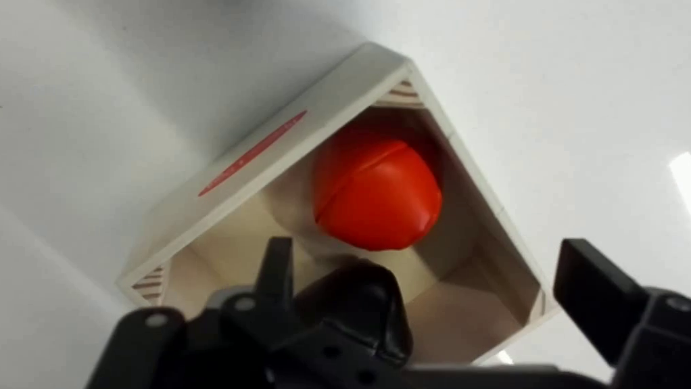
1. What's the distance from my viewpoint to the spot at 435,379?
0.093 m
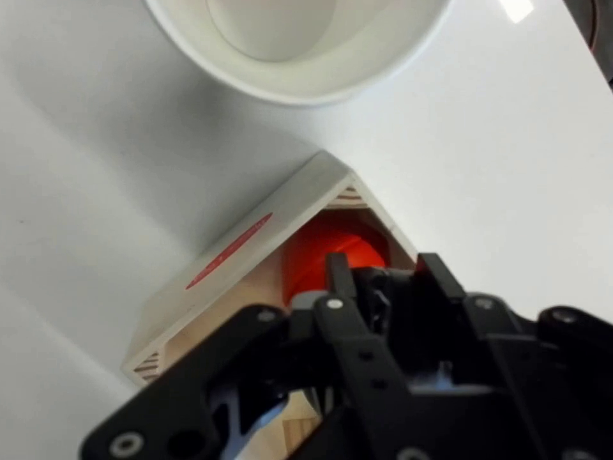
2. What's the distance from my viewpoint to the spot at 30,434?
0.271 m
